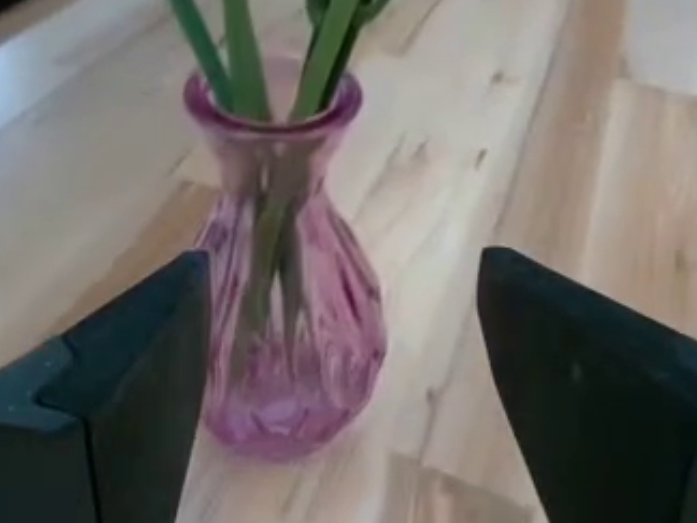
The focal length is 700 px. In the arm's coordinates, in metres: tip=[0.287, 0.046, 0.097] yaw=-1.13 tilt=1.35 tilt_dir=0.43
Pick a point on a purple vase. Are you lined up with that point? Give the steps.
Purple vase: pixel (295, 356)
Spot straight below the gripper: below the picture
Error right in the picture ~ -0.007 m
Error up in the picture ~ 0.033 m
Picture right, in the arm's axes = (cos(yaw), sin(yaw)) = (cos(-1.13), sin(-1.13)) = (0.427, -0.904)
Picture up, in the arm's axes = (-sin(yaw), cos(yaw)) = (0.904, 0.427)
Move = error right * picture right + error up * picture up = -0.007 * (0.427, -0.904) + 0.033 * (0.904, 0.427) = (0.027, 0.020) m
New position = tip + move = (0.287, 0.046) + (0.027, 0.020) = (0.314, 0.066) m
Distance to move = sqrt(0.027**2 + 0.020**2) = 0.034 m
Lined up (within 0.02 m)? 0.034 >= 0.02, so no
